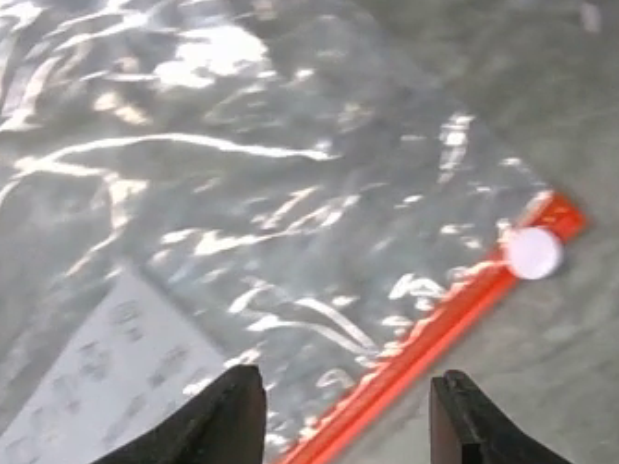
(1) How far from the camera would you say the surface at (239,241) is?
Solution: Roughly 26.8 cm.
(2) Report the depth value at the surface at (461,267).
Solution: Roughly 25.1 cm.
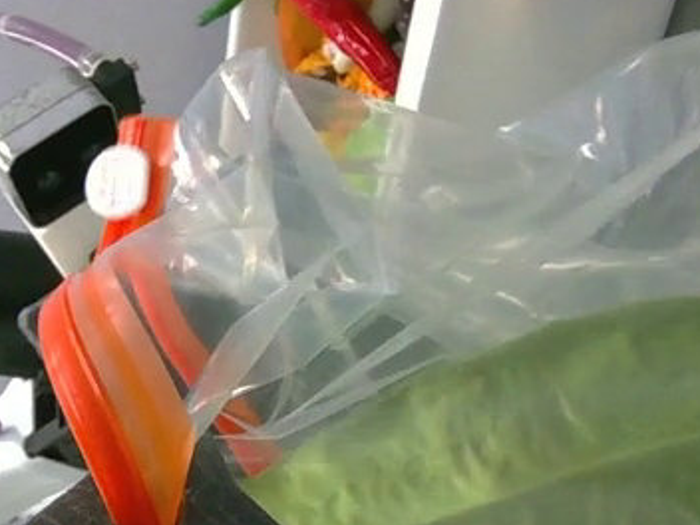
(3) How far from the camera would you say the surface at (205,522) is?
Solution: Roughly 8.8 cm.
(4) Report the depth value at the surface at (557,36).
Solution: Roughly 40.9 cm.
